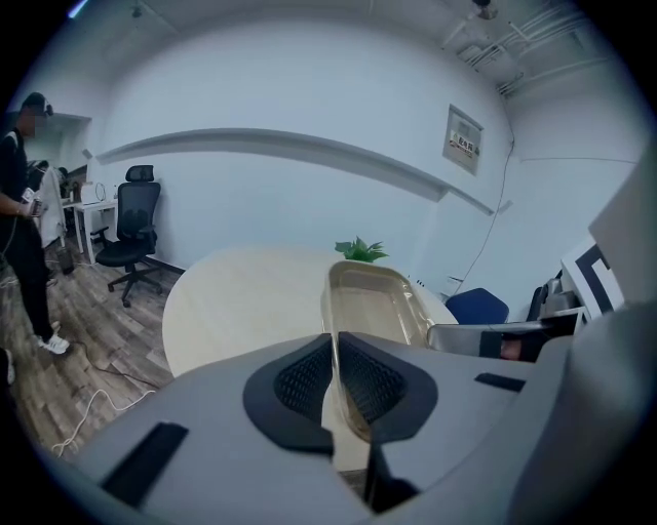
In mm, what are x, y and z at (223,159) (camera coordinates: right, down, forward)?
(-899, -850, 1020)

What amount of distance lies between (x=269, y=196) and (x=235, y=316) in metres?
1.100

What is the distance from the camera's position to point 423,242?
1.336m

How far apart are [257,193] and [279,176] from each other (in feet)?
0.753

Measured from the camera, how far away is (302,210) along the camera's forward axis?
1.206 metres

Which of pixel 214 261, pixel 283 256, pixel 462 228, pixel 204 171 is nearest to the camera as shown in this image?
pixel 214 261

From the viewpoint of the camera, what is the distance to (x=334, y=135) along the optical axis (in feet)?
2.960

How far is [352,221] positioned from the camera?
49.37 inches

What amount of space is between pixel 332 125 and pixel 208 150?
1.074 m

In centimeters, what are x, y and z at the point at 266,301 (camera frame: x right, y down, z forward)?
(-16.6, 11.1, 38.1)

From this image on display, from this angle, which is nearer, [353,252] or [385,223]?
[353,252]

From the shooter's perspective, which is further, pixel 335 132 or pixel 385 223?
pixel 385 223

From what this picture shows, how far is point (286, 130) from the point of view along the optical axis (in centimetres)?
87.5

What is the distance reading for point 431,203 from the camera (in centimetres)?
121.5

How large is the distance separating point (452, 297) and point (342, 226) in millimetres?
990

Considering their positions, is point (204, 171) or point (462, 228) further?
point (462, 228)

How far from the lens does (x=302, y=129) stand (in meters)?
0.879

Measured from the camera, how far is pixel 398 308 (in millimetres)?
172

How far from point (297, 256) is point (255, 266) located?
0.728ft

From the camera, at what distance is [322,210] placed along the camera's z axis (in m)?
1.214

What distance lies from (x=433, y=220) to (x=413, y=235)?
24.9cm

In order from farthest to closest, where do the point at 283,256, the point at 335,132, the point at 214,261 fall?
the point at 335,132
the point at 283,256
the point at 214,261

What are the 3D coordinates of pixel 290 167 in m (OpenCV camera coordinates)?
(-0.311, -0.723, 1.089)
